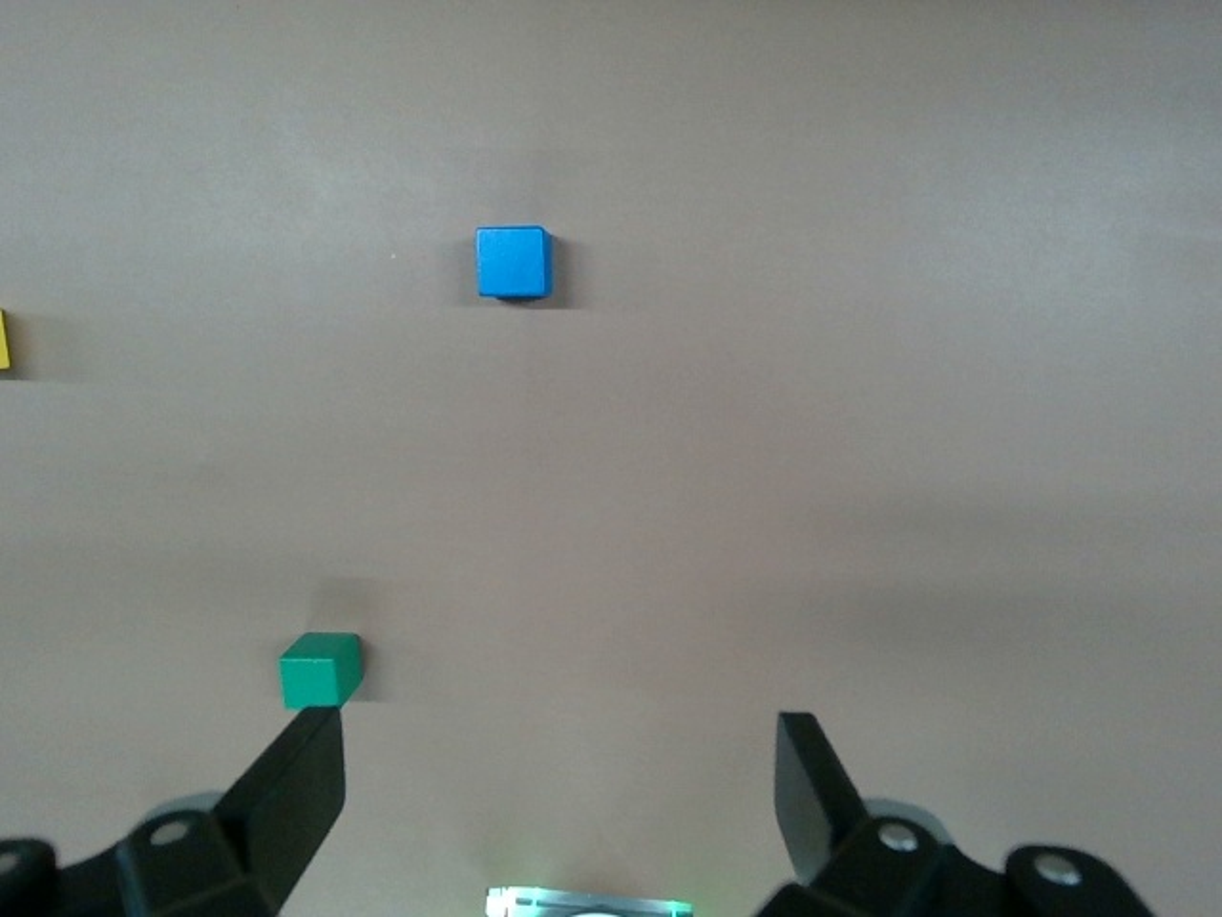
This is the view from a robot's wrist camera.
Q1. Suppose the blue cube at (512, 262) got nudged directly toward the green cube at (319, 669). Would it move to the left or right in the image? Format: JSON
A1. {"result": "left"}

Q2. If motion from the green cube at (319, 669)'s position to the blue cube at (512, 262)'s position continued one more equal step, would it end up to the left or right of the blue cube at (512, 262)? Format: JSON
A2. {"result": "right"}

